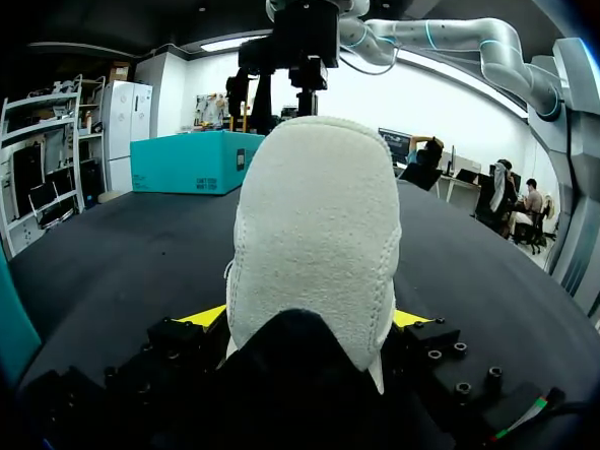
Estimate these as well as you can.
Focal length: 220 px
How far is it from the spot at pixel column 361, row 134 over to the spot at pixel column 194, row 75 in cm? Answer in a sentence.
The straight-line distance between the spot at pixel column 361, row 134 and the spot at pixel column 194, row 75 is 410.7 centimetres.
How much is the distance from the spot at pixel column 149, row 84 to the spot at pixel column 336, row 295 in cm? Answer in a sentence.
The 3D distance between the spot at pixel column 149, row 84 and the spot at pixel column 336, row 295 comes to 388.9 centimetres.
depth from camera for the spot at pixel column 149, row 84
Report lengths in cm. Answer in a sentence.
In camera coordinates, the spot at pixel column 149, row 84 has a depth of 219.0 centimetres.
How far off is the spot at pixel column 194, row 75 from whoever took this picture in cm? Answer in a sentence.
The depth at the spot at pixel column 194, row 75 is 270.8 centimetres.
